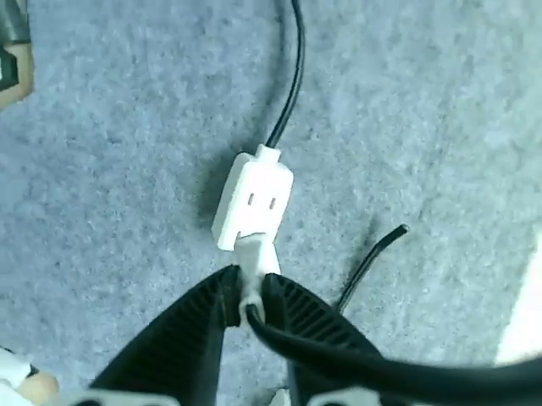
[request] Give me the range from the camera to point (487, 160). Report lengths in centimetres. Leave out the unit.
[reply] 22.9
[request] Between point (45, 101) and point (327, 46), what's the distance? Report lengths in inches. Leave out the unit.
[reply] 5.4
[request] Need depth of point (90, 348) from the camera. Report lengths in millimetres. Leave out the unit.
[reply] 229
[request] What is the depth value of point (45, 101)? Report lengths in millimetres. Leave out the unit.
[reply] 179
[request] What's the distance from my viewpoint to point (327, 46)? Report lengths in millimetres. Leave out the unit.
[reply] 191
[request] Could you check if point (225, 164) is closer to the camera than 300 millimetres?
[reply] Yes.
